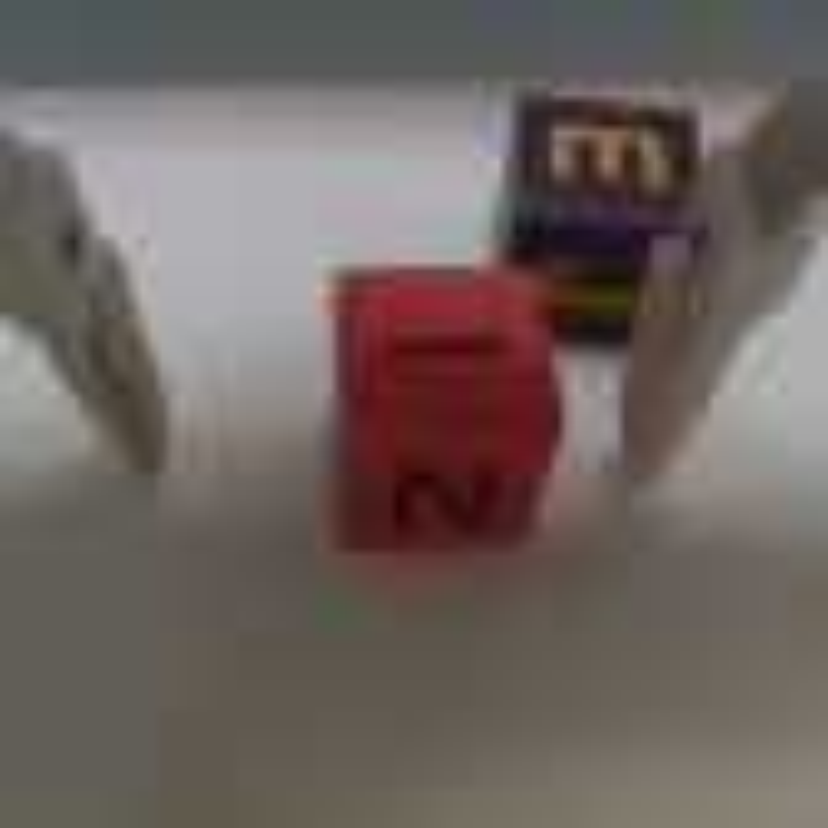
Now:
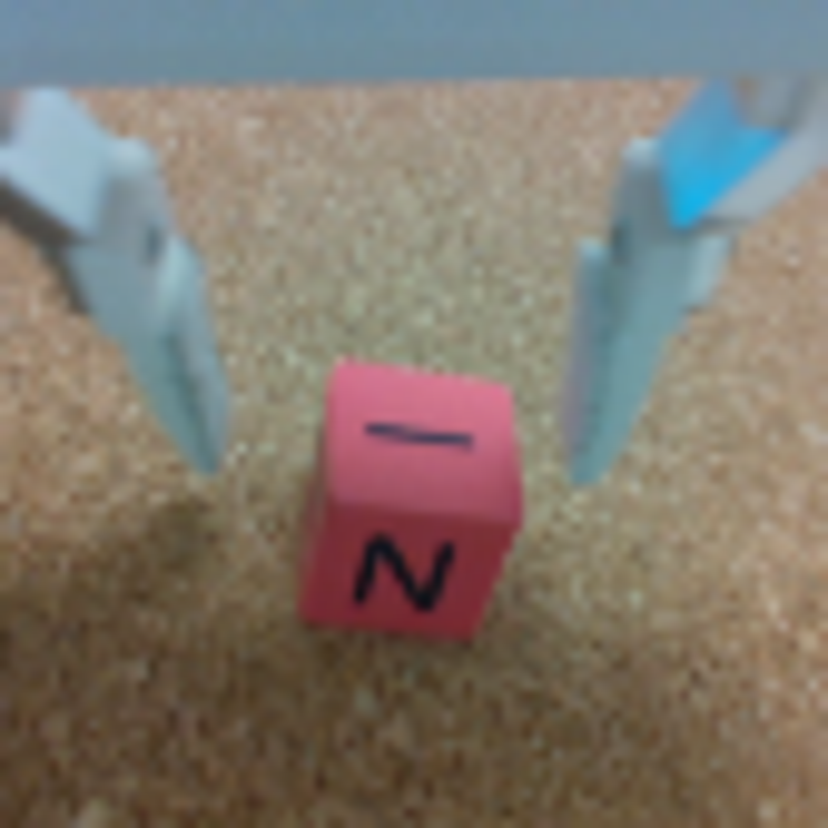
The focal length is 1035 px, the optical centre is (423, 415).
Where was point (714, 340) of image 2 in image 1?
out of view
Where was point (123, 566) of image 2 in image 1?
out of view
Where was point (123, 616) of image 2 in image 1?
out of view
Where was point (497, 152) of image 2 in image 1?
out of view
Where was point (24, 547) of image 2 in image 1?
out of view
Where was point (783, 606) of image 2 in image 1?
out of view
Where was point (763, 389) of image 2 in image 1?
out of view
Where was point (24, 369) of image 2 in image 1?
out of view
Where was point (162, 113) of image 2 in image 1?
out of view
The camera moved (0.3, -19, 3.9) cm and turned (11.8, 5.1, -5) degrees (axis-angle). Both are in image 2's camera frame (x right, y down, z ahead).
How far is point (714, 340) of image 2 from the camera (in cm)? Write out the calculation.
In image 1: out of view, so can't triangulate
Depth by eye ~ 28.1 cm
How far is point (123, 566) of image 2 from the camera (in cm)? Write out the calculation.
In image 1: out of view, so can't triangulate
Depth by eye ~ 19.3 cm
